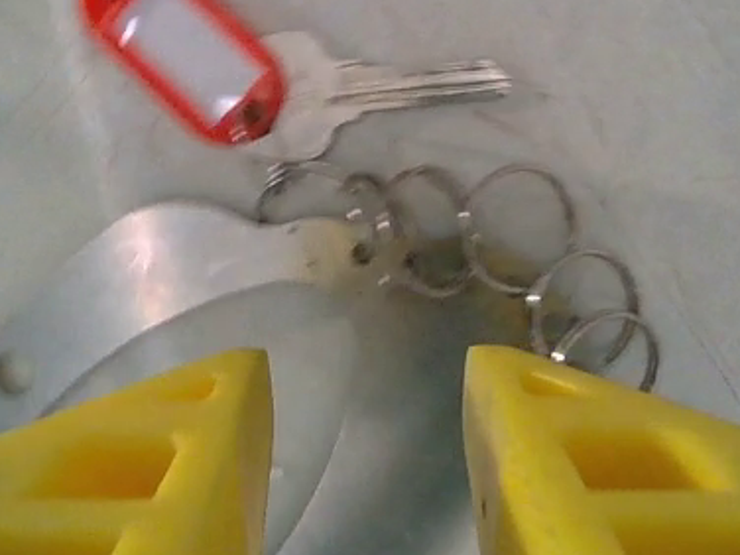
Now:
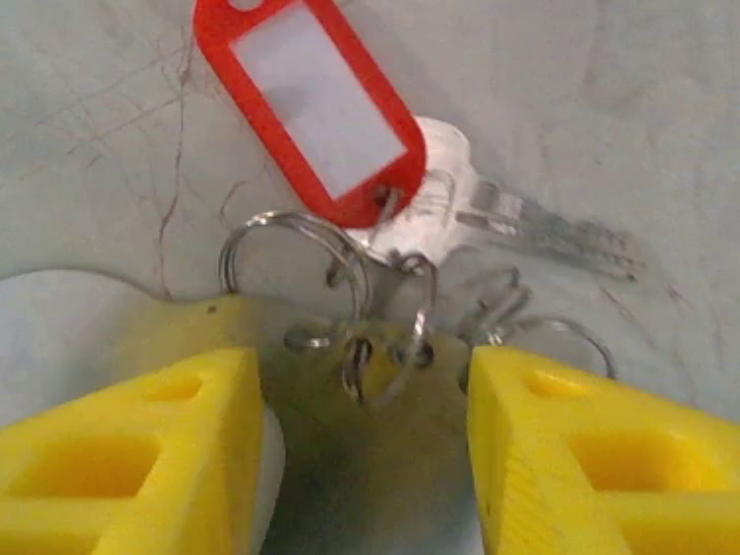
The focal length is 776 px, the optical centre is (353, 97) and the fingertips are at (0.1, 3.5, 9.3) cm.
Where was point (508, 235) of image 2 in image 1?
[377, 101]
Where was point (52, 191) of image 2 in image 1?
[26, 170]
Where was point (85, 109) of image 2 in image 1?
[29, 102]
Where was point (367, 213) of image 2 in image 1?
[250, 128]
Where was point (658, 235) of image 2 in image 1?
[513, 48]
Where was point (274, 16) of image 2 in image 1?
out of view
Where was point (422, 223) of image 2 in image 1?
[299, 118]
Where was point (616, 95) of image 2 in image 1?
out of view
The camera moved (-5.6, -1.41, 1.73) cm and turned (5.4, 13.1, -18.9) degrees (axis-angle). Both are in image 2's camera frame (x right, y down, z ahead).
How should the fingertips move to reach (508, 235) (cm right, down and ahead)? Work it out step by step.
Match in image 1: (377, 101)
Lens distortion: small
Without the rotation = (377, 101) rotated by (-5.4, -13.1, 18.9) degrees = (185, 152)
Disparity in x = 185 − 508 = -323 px
Pixels from centre = 185 − 353 = -168 px
Depth = (focal length × move right − pixels from centre × move ahead) ÷ disparity = (776 × (-5.6) − (-168) × 1.73) ÷ (-323) = (-4345.6 − (-290.64)) ÷ (-323) = -4054.96 ÷ (-323) = 12.6 cm
Right of the camera = (x − centre x) × depth ÷ focal length = (508 − 353) × 12.6 ÷ 776 = 2.5 cm
Down from the camera = (y − centre y) × depth ÷ focal length = (235 − 97) × 12.6 ÷ 776 = 2.2 cm
From the fingertips = (right, down, depth) − fingertips = (2.5, 2.2, 12.6) − (0.1, 3.5, 9.3) = (2.4, -1.3, 3.3) cm
If I closed now, would that point be between the fingertips? no
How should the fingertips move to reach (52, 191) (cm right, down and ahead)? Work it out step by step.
Match in image 1: (26, 170)
Lens distortion: small
Without the rotation = (26, 170) rotated by (-5.4, -13.1, 18.9) degrees = (-231, 100)
Disparity in x = -231 − 52 = -283 px
Pixels from centre = -231 − 353 = -584 px
Depth = (focal length × move right − pixels from centre × move ahead) ÷ disparity = (776 × (-5.6) − (-584) × 1.73) ÷ (-283) = (-4345.6 − (-1010.32)) ÷ (-283) = -3335.28 ÷ (-283) = 11.8 cm
Right of the camera = (x − centre x) × depth ÷ focal length = (52 − 353) × 11.8 ÷ 776 = -4.6 cm
Down from the camera = (y − centre y) × depth ÷ focal length = (191 − 97) × 11.8 ÷ 776 = 1.4 cm
From the fingertips = (right, down, depth) − fingertips = (-4.6, 1.4, 11.8) − (0.1, 3.5, 9.3) = (-4.7, -2.1, 2.5) cm
If I closed now, would that point be between the fingertips? no
